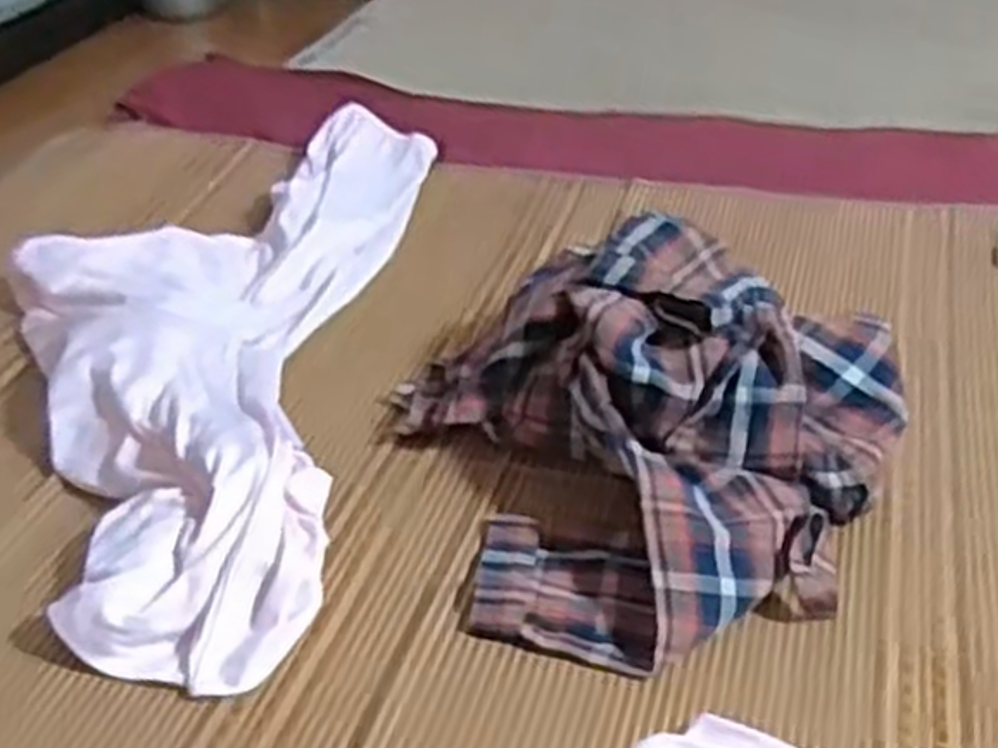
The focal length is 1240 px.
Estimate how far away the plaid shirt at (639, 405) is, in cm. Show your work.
Opposite edges: (390, 424), (907, 424)
Physical span: about 32.8 cm
Span in the image = 907 - 390 = 517 px
Depth = focal length * physical span / span in the image = 1240 * 32.8 / 517 = 78.7 cm
